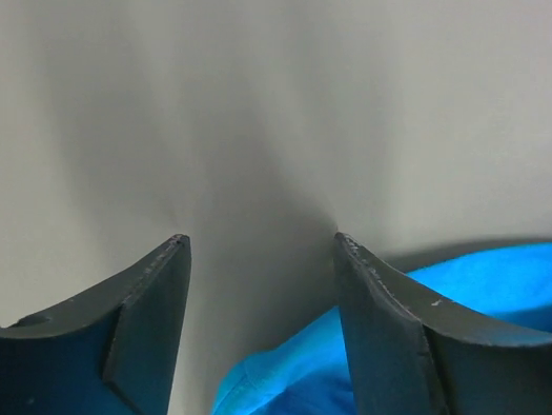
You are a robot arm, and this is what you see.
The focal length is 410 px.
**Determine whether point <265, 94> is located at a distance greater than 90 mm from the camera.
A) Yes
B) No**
A

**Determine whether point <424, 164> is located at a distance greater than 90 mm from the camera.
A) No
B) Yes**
B

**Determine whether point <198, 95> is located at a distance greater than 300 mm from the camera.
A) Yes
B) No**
B

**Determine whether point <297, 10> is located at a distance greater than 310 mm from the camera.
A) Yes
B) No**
B

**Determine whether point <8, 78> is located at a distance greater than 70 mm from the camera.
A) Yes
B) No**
A

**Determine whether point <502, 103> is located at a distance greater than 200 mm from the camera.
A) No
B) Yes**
A

